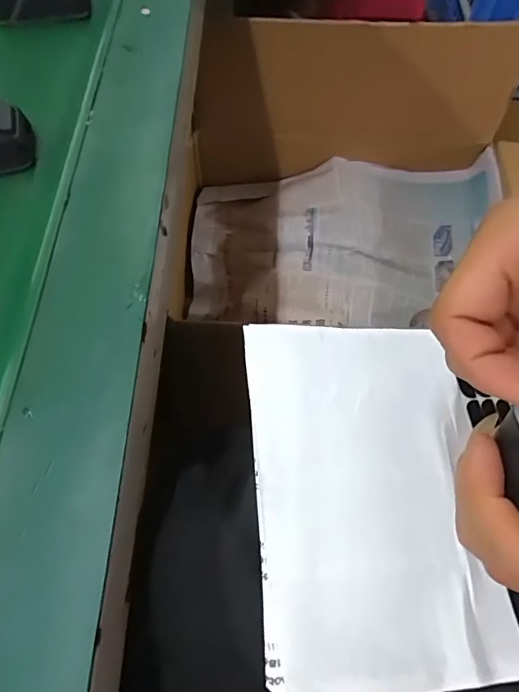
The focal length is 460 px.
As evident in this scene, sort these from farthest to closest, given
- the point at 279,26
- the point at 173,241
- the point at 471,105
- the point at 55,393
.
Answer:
the point at 471,105 → the point at 279,26 → the point at 173,241 → the point at 55,393

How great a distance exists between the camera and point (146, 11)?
32.7cm

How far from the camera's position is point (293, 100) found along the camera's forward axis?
0.706m

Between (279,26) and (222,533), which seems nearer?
(222,533)

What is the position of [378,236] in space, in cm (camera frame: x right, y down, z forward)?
(19.6, -18.1, 75.7)

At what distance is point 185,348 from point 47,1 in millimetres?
373

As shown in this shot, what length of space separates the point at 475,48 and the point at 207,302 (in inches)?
20.41

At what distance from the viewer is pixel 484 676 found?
195mm

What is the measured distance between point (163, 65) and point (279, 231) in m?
0.461

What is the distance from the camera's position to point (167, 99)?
28.5cm

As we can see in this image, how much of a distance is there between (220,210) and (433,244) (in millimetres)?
366

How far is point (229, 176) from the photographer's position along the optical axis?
2.727 feet

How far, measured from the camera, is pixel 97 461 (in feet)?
0.640

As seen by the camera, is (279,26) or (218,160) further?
(218,160)

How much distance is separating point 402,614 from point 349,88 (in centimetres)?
69.5

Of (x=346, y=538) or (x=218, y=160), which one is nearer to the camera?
(x=346, y=538)

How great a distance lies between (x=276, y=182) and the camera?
838mm

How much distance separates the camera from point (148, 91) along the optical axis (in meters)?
0.290

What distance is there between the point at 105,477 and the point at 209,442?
1.248 ft

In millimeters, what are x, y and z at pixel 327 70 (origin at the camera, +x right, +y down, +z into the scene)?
(98, -398, 655)

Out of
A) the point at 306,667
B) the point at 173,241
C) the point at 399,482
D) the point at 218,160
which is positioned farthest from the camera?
the point at 218,160

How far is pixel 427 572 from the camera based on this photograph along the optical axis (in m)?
0.210

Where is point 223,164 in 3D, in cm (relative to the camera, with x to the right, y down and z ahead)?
(-6.4, -32.5, 81.2)
